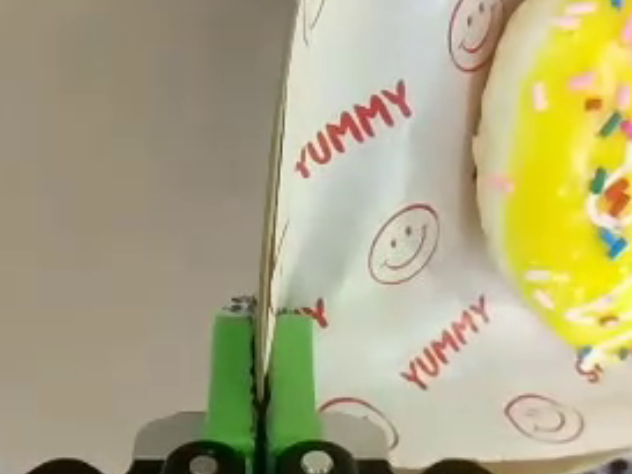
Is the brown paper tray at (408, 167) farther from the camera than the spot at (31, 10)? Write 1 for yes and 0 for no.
0
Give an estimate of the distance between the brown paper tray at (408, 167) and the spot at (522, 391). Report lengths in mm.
60mm
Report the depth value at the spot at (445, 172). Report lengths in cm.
16.1cm
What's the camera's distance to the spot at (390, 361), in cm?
17.3cm
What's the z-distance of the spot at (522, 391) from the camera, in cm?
18.2cm
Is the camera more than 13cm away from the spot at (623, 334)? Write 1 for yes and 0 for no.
1
